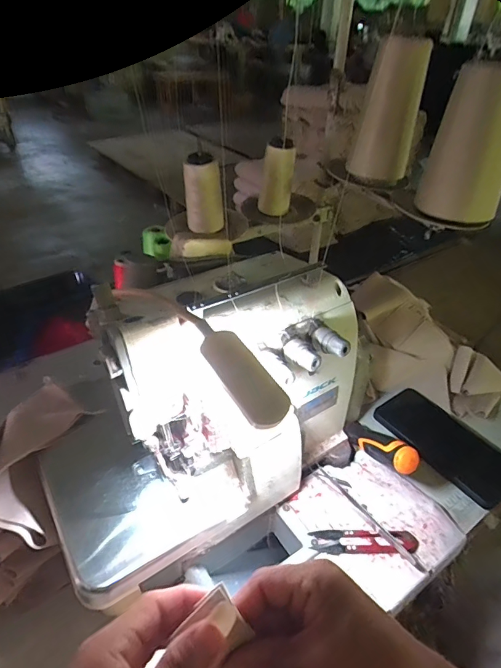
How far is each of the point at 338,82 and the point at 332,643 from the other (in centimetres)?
66.2

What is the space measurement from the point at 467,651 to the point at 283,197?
105.9cm

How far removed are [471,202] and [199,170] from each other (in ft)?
1.168

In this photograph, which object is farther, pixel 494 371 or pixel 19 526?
pixel 494 371

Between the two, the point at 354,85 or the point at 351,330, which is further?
the point at 354,85

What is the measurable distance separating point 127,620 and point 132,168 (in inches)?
103.57

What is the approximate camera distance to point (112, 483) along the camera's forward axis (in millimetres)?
353

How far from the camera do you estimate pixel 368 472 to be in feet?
1.592

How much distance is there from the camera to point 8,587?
0.342m

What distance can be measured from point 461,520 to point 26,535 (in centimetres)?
42.2

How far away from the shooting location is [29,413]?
39.9cm

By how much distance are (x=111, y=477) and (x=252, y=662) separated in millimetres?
193

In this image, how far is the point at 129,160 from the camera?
2563mm

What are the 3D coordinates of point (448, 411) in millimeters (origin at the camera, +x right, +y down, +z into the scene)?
(267, 104, 564)

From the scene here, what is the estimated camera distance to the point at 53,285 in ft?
3.743

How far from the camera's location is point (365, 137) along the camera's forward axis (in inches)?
23.11

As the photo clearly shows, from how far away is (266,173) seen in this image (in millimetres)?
645

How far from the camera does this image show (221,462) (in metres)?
0.383

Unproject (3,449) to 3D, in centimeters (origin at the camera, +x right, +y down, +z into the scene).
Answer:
(-21.8, 10.2, 37.0)

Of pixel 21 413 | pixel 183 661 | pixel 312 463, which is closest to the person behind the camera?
pixel 183 661

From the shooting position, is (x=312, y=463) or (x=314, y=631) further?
(x=312, y=463)

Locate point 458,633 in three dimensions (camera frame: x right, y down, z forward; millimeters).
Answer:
(469, 677, 944)

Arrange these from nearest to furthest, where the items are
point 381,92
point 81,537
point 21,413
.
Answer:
1. point 81,537
2. point 21,413
3. point 381,92
